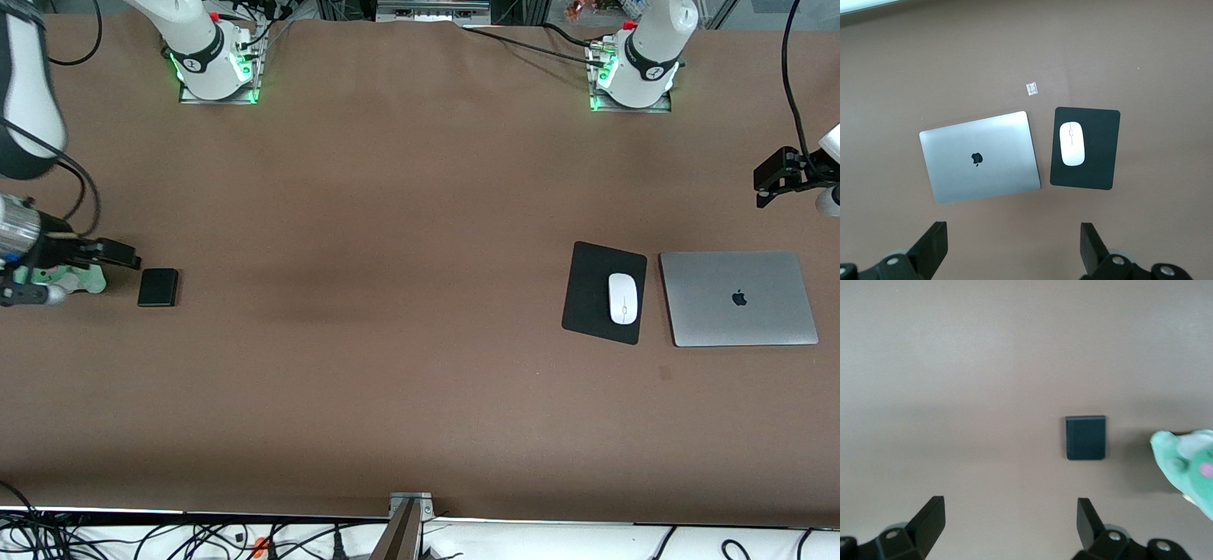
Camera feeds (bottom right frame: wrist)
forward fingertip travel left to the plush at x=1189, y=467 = 133 millimeters
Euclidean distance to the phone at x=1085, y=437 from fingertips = 284 millimeters
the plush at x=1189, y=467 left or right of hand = right
